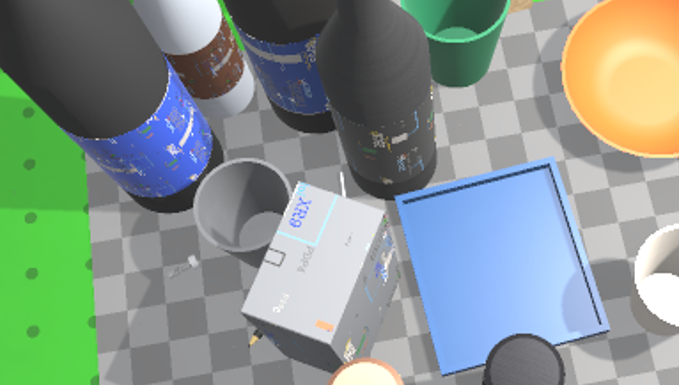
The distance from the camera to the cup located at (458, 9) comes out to seven hundred ninety-six millimetres.
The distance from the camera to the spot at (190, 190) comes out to seven hundred sixty-six millimetres.
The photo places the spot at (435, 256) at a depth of seven hundred forty-seven millimetres.
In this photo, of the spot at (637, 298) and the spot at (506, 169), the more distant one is the spot at (506, 169).
